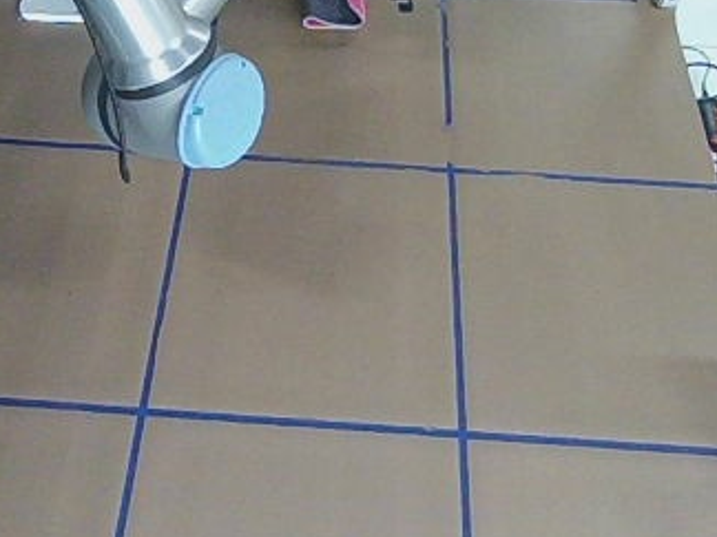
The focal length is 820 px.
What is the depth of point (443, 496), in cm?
96.5
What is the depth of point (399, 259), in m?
1.150
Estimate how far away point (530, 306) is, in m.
1.107
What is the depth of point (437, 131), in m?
1.285
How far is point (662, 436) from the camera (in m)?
1.006
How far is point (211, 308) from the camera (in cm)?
110.7
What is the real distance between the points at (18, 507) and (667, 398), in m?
0.805
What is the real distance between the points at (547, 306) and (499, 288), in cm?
6.8
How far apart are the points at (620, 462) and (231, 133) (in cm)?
62.4
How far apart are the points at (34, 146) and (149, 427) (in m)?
0.492
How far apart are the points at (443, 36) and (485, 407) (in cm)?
65.3
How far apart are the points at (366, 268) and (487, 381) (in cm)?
22.1
